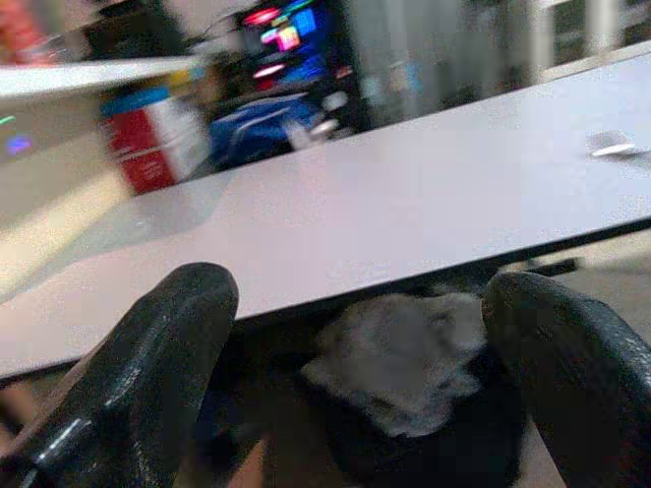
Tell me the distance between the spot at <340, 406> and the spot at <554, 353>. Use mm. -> ~908 mm
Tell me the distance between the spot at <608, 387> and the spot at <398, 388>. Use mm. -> ~853 mm
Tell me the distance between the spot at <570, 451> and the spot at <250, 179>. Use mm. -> ~868 mm
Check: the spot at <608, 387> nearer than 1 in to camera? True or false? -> False.
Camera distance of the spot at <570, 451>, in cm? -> Looks like 7.4 cm.
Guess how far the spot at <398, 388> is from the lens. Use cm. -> Around 86.4 cm.
